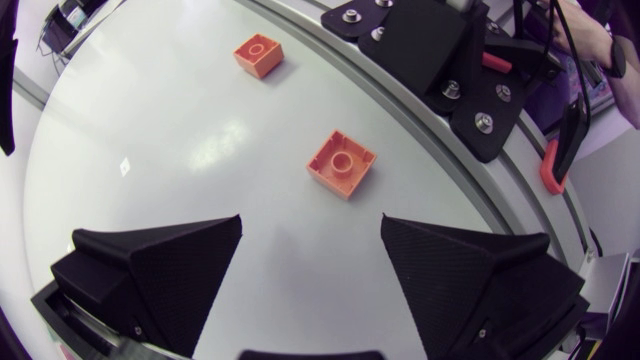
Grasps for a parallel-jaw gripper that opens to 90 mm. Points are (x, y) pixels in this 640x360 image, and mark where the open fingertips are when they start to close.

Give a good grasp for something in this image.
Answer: [[230, 85], [286, 39]]

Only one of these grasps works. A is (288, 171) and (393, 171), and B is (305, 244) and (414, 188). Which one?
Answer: A

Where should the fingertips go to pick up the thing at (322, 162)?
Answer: [[308, 148], [374, 192]]

